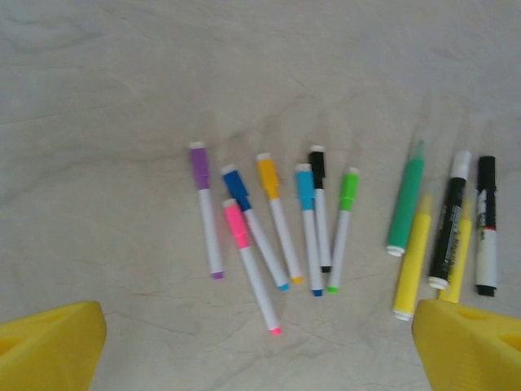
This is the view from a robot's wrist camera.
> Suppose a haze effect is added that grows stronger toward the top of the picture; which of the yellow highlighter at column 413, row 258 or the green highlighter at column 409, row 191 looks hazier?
the green highlighter
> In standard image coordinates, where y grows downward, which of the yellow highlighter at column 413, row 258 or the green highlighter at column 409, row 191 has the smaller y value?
the green highlighter
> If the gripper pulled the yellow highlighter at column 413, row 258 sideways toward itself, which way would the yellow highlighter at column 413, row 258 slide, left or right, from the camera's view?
left
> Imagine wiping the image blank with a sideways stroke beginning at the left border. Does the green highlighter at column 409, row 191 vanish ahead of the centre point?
no
